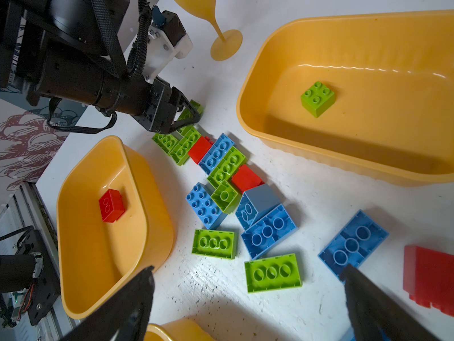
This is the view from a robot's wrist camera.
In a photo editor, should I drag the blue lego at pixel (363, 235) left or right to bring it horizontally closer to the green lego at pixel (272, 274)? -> left
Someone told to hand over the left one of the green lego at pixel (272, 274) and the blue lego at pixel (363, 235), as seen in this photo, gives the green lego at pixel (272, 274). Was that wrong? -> no
